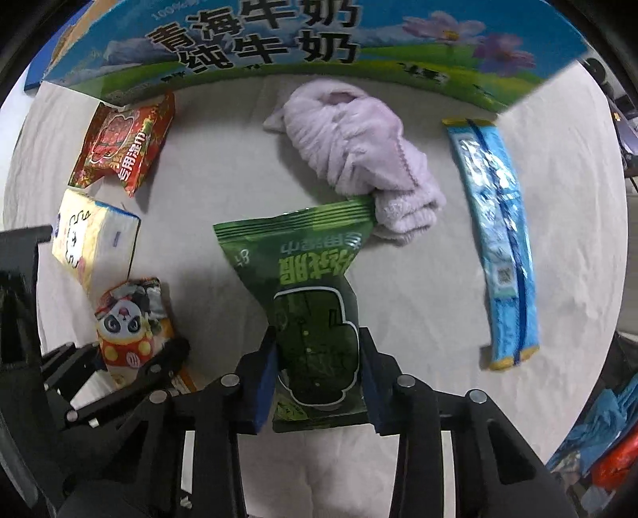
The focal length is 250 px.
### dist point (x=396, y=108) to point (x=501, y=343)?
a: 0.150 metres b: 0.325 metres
a: 0.150 metres

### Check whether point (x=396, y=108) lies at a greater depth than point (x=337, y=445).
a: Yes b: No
b: No

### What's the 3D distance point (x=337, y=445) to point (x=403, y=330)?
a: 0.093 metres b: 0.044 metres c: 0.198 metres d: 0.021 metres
a: 0.093 metres

